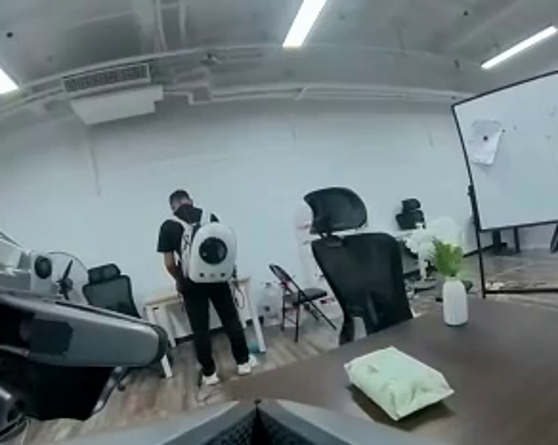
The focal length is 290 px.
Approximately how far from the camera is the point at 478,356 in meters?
0.48

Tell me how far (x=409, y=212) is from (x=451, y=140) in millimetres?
1884

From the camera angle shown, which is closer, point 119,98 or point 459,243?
point 459,243

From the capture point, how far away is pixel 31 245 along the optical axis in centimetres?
283.0

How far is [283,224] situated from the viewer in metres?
3.67

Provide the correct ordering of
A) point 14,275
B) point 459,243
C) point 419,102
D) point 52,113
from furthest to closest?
point 419,102, point 52,113, point 459,243, point 14,275

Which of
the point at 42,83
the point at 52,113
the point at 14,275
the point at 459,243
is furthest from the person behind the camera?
the point at 52,113

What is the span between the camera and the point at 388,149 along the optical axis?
427.2 cm

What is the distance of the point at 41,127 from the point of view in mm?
3004

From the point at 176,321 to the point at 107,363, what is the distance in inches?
128.86

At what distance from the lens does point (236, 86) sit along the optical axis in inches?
134.60

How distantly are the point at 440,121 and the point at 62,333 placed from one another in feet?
18.87

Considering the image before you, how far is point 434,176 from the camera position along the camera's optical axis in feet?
14.68

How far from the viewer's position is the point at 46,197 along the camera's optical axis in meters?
2.96

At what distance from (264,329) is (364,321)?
2.30m

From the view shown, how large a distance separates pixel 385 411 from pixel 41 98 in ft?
12.53

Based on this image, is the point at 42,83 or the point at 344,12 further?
the point at 344,12

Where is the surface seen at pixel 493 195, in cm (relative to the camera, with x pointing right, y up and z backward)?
(142.7, 21.4, -169.5)

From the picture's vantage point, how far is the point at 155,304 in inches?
94.88

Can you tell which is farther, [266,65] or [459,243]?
[266,65]

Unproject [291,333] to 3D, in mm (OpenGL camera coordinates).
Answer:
(143, -1200, -2962)

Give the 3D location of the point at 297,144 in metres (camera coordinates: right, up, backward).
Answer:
(0.247, 1.061, -3.873)

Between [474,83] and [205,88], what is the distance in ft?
15.48
